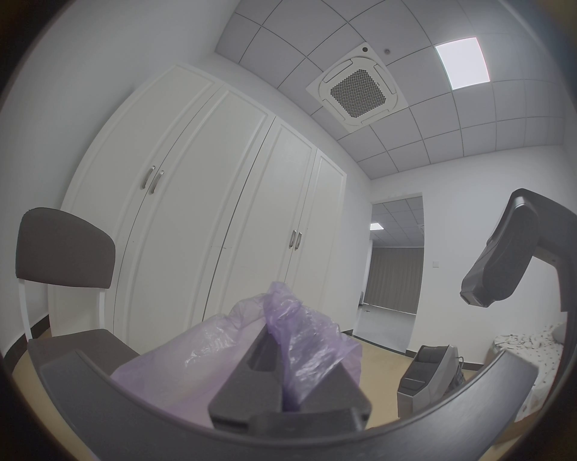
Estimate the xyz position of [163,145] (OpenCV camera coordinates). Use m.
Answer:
(-0.563, -0.386, 0.529)

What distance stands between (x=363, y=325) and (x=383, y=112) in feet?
12.713

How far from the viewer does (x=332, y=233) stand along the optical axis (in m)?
1.151

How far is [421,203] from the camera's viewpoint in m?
2.919

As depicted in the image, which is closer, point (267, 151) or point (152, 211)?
point (152, 211)

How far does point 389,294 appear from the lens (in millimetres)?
4738

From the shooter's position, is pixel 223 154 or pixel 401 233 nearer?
pixel 223 154

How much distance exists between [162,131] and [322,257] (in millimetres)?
1185

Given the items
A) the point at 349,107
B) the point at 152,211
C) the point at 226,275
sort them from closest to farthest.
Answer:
the point at 152,211
the point at 226,275
the point at 349,107

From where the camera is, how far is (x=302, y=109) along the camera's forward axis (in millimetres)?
1866

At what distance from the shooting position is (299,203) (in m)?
0.973

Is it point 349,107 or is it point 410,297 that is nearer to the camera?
point 349,107

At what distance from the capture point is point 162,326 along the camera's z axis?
1.616ft

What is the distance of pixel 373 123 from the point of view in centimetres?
170.1

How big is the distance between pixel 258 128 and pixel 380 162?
8.078 ft

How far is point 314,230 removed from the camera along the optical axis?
1.038 m

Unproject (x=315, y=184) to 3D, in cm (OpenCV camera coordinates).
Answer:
(19.8, -33.6, 107.5)

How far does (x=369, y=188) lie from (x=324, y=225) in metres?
2.343

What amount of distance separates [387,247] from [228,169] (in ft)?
21.895

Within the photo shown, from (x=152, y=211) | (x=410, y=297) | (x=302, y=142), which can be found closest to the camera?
(x=152, y=211)

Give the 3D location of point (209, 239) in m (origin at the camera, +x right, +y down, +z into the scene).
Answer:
(-0.354, 0.038, 0.655)

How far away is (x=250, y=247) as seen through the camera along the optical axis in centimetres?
77.0

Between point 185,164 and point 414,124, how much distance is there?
2560mm
